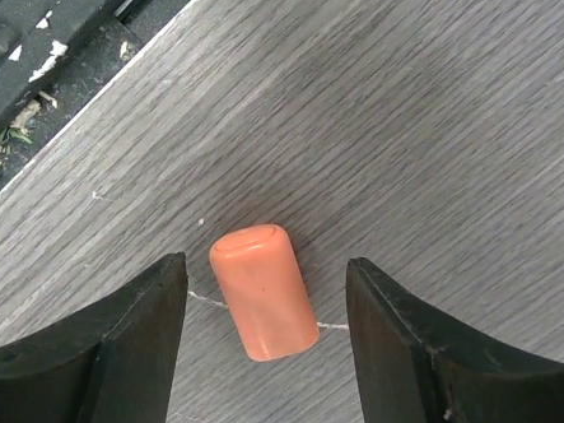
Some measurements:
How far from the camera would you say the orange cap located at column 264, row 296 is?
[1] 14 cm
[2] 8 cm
[1] 14 cm
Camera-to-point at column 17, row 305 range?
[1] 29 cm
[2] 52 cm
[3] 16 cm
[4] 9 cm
[3] 16 cm
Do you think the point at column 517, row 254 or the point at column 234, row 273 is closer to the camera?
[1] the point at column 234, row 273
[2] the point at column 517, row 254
[1] the point at column 234, row 273
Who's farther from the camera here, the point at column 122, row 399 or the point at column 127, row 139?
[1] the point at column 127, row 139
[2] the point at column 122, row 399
[1] the point at column 127, row 139
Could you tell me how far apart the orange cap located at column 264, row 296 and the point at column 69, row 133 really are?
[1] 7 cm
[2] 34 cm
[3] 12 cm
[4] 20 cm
[1] 7 cm
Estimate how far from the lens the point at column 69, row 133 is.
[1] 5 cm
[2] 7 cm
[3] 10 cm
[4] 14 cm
[4] 14 cm
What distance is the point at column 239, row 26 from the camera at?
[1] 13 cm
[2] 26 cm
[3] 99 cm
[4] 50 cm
[1] 13 cm
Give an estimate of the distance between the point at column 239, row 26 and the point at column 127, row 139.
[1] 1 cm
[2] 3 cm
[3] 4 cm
[3] 4 cm
